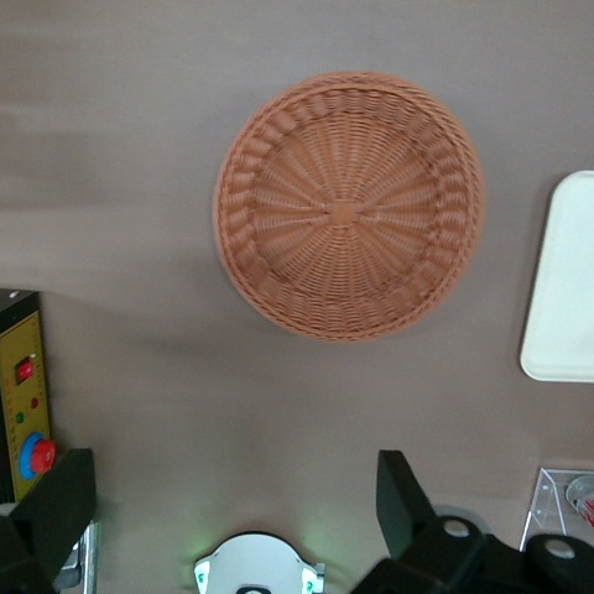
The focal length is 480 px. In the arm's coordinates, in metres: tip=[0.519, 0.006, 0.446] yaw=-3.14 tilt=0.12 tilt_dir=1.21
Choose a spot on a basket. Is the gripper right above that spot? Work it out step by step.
Basket: pixel (349, 207)
Spot straight below the gripper: (278, 249)
Error right in the image ≈ 0.084 m
Error up in the image ≈ 0.050 m
Image right, in the arm's axes = (cos(yaw), sin(yaw)) = (cos(-3.14), sin(-3.14)) = (-1.000, -0.002)
Image up, in the arm's axes = (-sin(yaw), cos(yaw)) = (0.002, -1.000)
Move = error right × image right + error up × image up = 0.084 × (-1.000, -0.002) + 0.050 × (0.002, -1.000) = (-0.084, -0.050) m
New position = tip + move = (0.519, 0.006) + (-0.084, -0.050) = (0.435, -0.044) m
Length of the move = √((-0.084)² + (-0.050)²) = 0.098 m
Lined up (within 0.02 m)? 0.098 ≥ 0.02, so no
